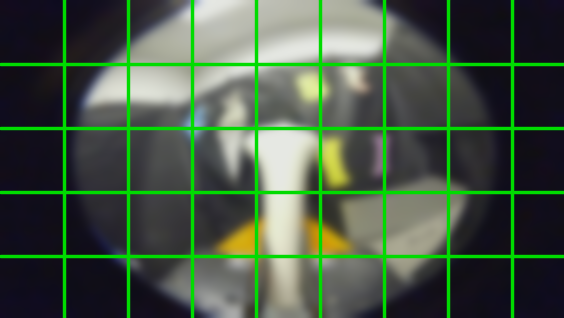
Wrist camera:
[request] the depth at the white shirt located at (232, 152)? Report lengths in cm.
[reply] Approximately 43 centimetres
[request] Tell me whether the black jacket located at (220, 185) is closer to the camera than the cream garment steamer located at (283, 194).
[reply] No
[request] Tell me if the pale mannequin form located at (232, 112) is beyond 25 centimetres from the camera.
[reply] Yes
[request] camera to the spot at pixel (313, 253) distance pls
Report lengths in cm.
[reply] Approximately 7 centimetres
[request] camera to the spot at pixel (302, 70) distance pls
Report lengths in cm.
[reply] Approximately 80 centimetres
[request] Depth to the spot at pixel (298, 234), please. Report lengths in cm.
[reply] Approximately 10 centimetres
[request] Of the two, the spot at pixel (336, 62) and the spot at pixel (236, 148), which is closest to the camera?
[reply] The spot at pixel (236, 148)
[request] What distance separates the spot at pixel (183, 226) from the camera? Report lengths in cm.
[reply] Approximately 70 centimetres
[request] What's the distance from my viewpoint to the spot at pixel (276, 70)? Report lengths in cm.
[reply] Approximately 84 centimetres
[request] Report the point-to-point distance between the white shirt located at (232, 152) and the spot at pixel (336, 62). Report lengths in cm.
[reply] Approximately 102 centimetres
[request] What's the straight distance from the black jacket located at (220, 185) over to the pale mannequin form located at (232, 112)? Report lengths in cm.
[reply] Approximately 29 centimetres
